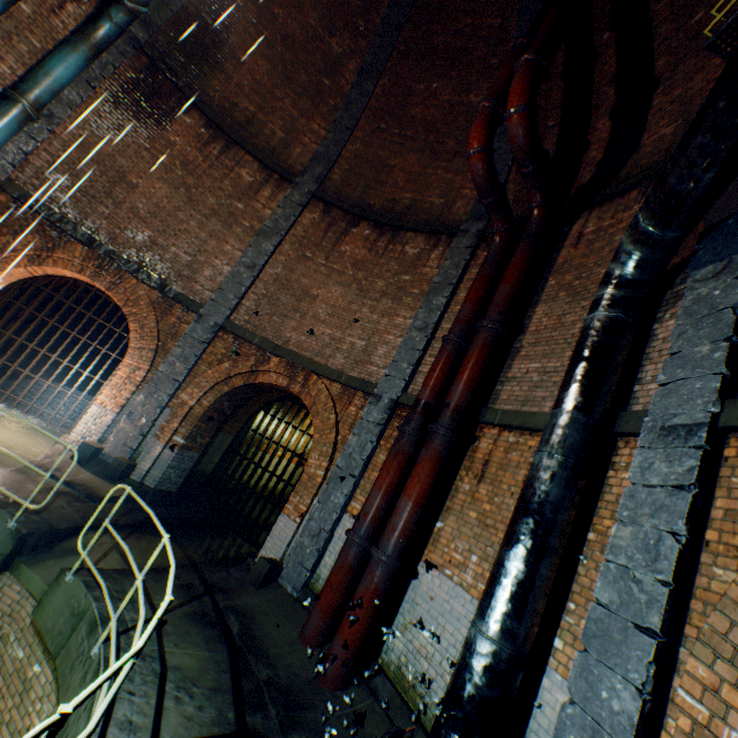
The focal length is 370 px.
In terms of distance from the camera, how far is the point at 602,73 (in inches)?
334

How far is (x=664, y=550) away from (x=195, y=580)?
6.95 m

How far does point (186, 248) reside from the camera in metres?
10.3

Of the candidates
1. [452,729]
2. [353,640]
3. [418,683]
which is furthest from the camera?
[353,640]

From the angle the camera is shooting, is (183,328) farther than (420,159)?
No

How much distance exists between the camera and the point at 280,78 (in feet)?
37.2

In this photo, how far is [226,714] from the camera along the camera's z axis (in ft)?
13.2

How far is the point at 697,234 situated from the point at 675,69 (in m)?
4.73

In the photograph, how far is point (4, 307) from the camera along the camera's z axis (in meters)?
11.4

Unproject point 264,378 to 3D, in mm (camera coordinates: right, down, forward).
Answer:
(-2755, 259, 9742)

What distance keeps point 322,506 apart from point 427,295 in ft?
17.8

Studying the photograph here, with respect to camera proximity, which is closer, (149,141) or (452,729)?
(452,729)

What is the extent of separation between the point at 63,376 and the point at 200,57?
17.0m

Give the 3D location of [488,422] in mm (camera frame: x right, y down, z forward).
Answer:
(2019, 907, 6242)

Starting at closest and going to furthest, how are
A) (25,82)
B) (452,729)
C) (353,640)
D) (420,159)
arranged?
(452,729)
(353,640)
(25,82)
(420,159)

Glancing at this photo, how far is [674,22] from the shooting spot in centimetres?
724

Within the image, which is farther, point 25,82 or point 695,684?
point 25,82

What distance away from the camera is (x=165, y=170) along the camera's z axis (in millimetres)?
10102

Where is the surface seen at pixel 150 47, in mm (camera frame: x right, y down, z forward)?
(-5667, -8329, 9570)

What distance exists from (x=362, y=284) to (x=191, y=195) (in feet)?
17.8

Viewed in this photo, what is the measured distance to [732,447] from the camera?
10.2 feet

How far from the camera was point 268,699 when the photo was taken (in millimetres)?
4602

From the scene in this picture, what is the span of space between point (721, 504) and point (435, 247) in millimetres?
8454
